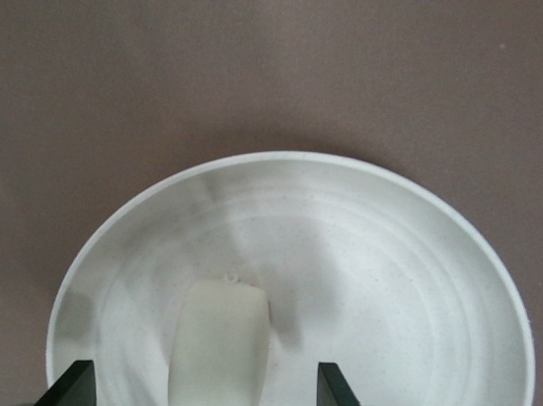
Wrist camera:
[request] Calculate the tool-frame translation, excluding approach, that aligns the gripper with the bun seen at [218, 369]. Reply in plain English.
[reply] Move the gripper 0.6 centimetres right and 1.4 centimetres up.
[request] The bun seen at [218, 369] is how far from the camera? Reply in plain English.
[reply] About 14.7 centimetres from the camera.
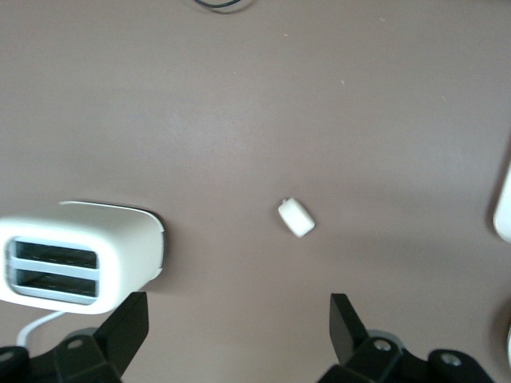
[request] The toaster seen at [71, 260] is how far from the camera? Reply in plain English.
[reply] About 44.8 centimetres from the camera.
